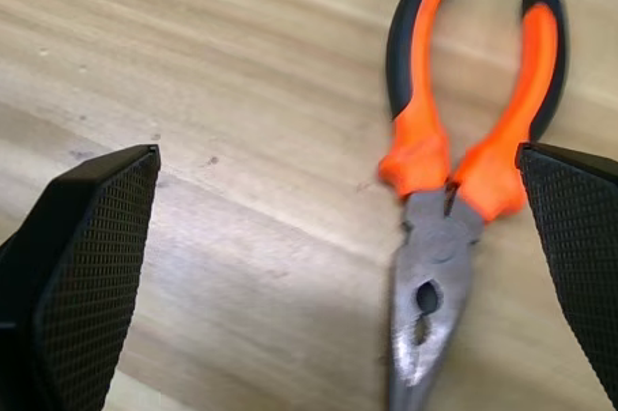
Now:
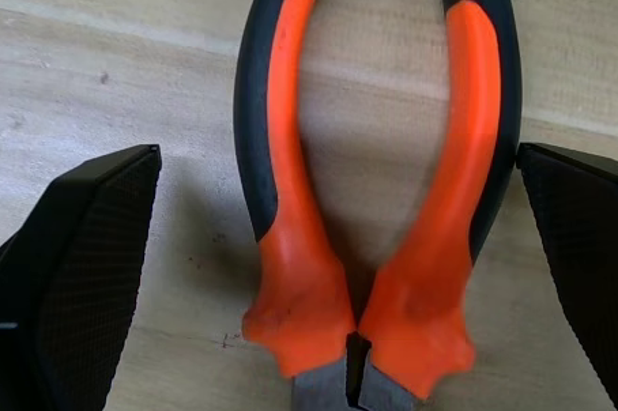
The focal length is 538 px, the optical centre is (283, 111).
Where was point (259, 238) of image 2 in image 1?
[394, 117]
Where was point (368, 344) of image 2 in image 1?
[458, 185]
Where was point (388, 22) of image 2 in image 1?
[485, 20]
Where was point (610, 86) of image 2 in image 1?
out of view
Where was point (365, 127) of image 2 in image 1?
[464, 77]
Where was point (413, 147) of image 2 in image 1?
[494, 94]
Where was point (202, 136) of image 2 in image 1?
[360, 67]
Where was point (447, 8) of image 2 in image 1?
[524, 14]
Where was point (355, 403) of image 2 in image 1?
[447, 216]
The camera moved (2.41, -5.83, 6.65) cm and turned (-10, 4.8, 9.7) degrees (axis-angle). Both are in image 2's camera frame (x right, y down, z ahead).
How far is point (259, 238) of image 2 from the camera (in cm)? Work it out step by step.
Same point in image 1: (394, 117)
Lens distortion: small
Without the rotation = (394, 117) rotated by (10, -4.8, -9.7) degrees = (341, 8)
Disparity in y = 8 - 238 = -230 px
Pixels from centre = 8 - 111 = -103 px
Depth = (focal length · move down - pixels from centre · move ahead) / disparity = (538 · (-5.83) - (-103) · 6.65) / (-230) = (-3136.54 - (-684.95)) / (-230) = -2451.59 / (-230) = 10.7 cm
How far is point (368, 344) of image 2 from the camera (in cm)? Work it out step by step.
Same point in image 1: (458, 185)
Lens distortion: small
Without the rotation = (458, 185) rotated by (10, -4.8, -9.7) degrees = (411, 64)
Disparity in y = 64 - 344 = -280 px
Pixels from centre = 64 - 111 = -47 px
Depth = (focal length · move down - pixels from centre · move ahead) / disparity = (538 · (-5.83) - (-47) · 6.65) / (-280) = (-3136.54 - (-312.55)) / (-280) = -2823.99 / (-280) = 10.1 cm
